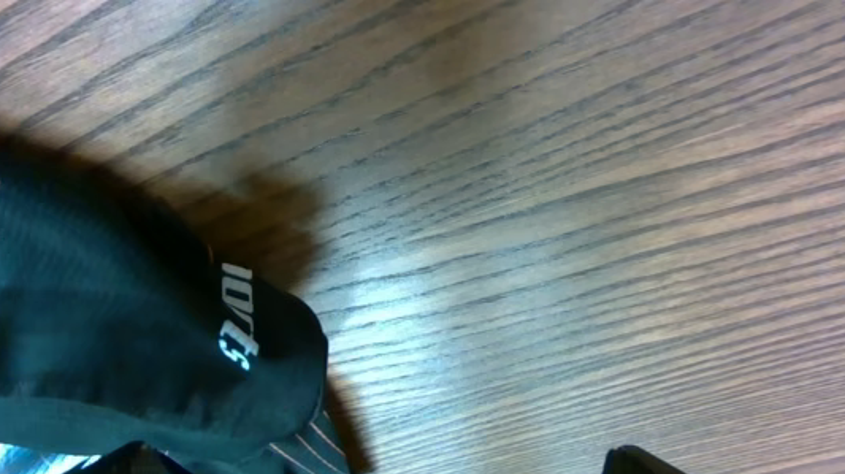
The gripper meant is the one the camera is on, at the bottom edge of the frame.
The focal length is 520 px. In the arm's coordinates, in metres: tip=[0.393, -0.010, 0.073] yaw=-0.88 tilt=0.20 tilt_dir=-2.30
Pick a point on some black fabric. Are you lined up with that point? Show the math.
Black fabric: at (80, 341)
Spot straight below the gripper: (374, 248)
Offset right in the picture ≈ -0.077 m
Offset up in the picture ≈ -0.007 m
Picture right, in the arm's axes = (cos(yaw), sin(yaw)) = (cos(-0.88), sin(-0.88)) = (0.637, -0.771)
Picture up, in the arm's axes = (-sin(yaw), cos(yaw)) = (0.771, 0.637)
Move = offset right × picture right + offset up × picture up = -0.077 × (0.637, -0.771) + (-0.007) × (0.771, 0.637) = (-0.054, 0.055) m
Goal = tip + move = (0.393, -0.010) + (-0.054, 0.055) = (0.339, 0.045) m
Length of the move = √((-0.054)² + 0.055²) = 0.077 m
Lined up (within 0.02 m)? 0.077 ≥ 0.02, so no
